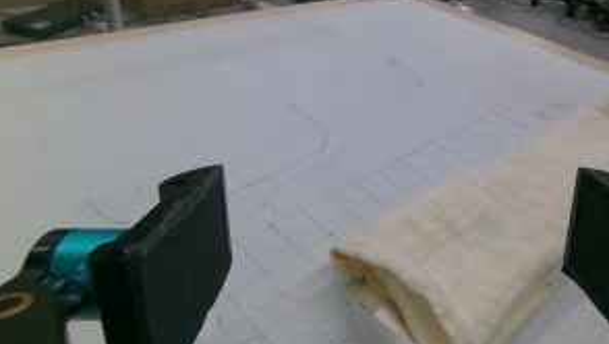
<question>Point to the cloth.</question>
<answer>(525, 222)</answer>
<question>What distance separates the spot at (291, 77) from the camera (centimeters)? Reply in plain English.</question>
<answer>Along the camera's viewing axis, the spot at (291, 77) is 37.2 centimetres out.</answer>
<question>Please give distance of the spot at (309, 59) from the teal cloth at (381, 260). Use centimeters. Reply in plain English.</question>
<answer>I can't find the teal cloth in this picture.</answer>
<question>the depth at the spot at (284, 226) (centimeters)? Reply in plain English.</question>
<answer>The distance between the lens and the spot at (284, 226) is 23.2 centimetres.</answer>
